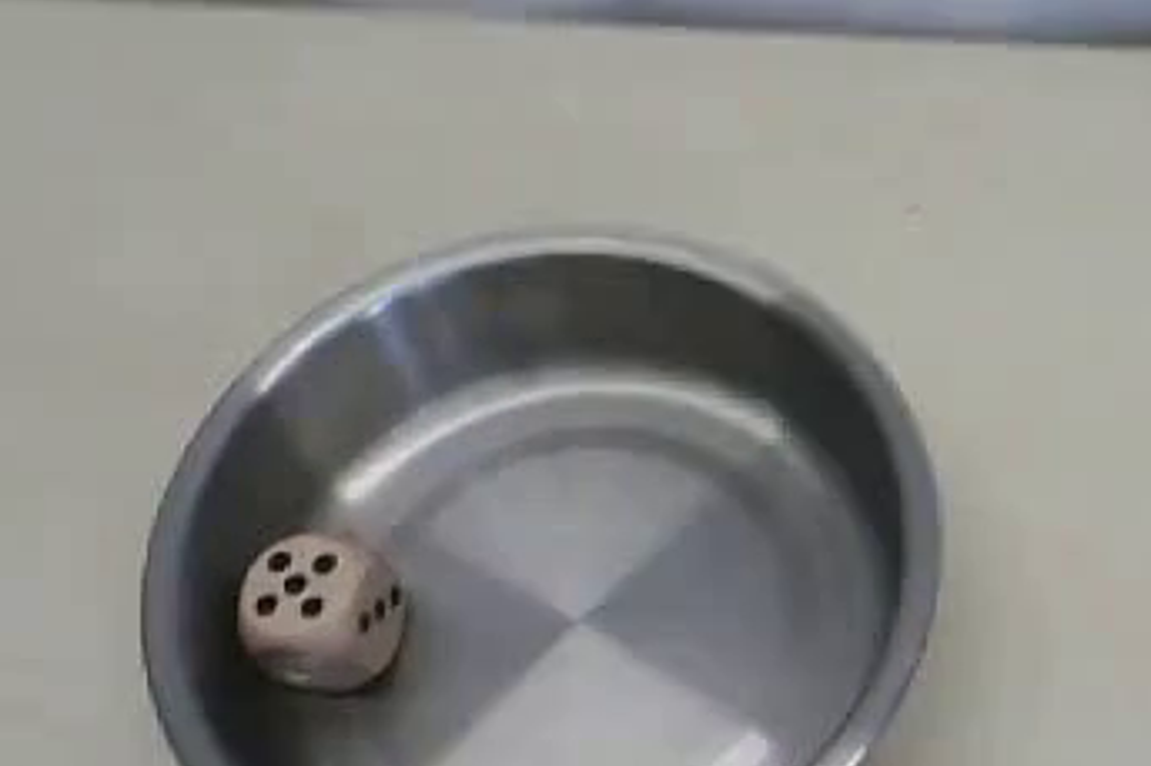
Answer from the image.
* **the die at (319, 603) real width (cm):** 3.7
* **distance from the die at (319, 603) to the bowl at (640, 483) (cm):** 8.6
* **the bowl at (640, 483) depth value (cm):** 42.4
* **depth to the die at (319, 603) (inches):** 15.3
